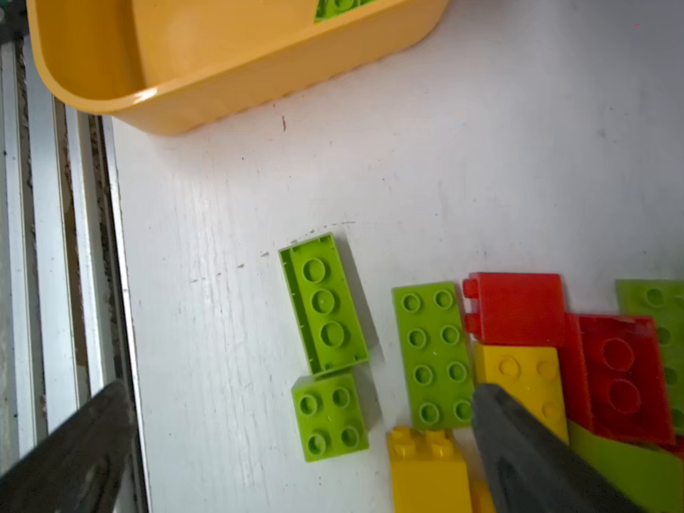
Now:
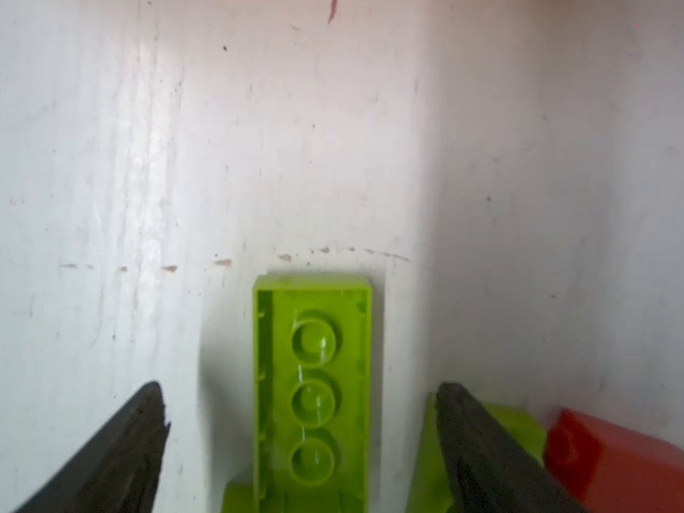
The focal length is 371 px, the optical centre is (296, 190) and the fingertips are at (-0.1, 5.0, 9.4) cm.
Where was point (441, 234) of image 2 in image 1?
[367, 204]
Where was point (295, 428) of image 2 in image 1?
[318, 318]
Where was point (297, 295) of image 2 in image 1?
[300, 250]
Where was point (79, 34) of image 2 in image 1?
[181, 175]
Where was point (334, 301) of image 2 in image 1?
[318, 248]
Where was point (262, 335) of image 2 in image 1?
[288, 273]
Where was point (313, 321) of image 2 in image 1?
[311, 259]
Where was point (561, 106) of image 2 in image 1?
[402, 126]
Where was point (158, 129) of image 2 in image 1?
[221, 203]
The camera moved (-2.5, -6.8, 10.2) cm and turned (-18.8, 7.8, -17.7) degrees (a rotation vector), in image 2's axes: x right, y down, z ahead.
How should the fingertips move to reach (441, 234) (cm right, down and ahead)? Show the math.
In image 1: (367, 204)
Lens distortion: small
With the camera's turn undone = (367, 204) rotated by (18.8, -7.8, 17.7) degrees = (329, 96)
Shift in y = 96 - 234 = -138 px
Pixels from centre = 96 - 190 = -94 px
Depth = (focal length * move down - pixels from centre * move ahead) / shift = (371 * (-6.8) - (-94) * 10.2) / (-138) = (-2522.8 - (-958.8)) / (-138) = -1564 / (-138) = 11.3 cm
Right of the camera = (x - centre x) * depth / focal length = (441 - 296) * 11.3 / 371 = 4.4 cm
Down from the camera = (y - centre y) * depth / focal length = (234 - 190) * 11.3 / 371 = 1.3 cm
Offset = (right, down, depth) - fingertips = (4.4, 1.3, 11.3) - (-0.1, 5.0, 9.4) = (4.5, -3.7, 1.9) cm
Would closing now pinch that exact spot? no
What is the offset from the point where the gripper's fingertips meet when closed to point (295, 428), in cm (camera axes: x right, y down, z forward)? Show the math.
In image 1: (318, 318)
Lens distortion: small
With the camera's turn undone = (318, 318) rotated by (18.8, -7.8, 17.7) degrees = (248, 187)
Shift in y = 187 - 428 = -241 px
Pixels from centre = 187 - 190 = -3 px
Depth = (focal length * move down - pixels from centre * move ahead) / shift = (371 * (-6.8) - (-3) * 10.2) / (-241) = (-2522.8 - (-30.6)) / (-241) = -2492.2 / (-241) = 10.3 cm
Right of the camera ≈ 0.0 cm
Down from the camera ≈ 6.2 cm
Offset = (right, down, depth) - fingertips = (0.0, 6.2, 10.3) - (-0.1, 5.0, 9.4) = (0.1, 1.2, 0.9) cm
Would closing now pinch that exact spot? maybe
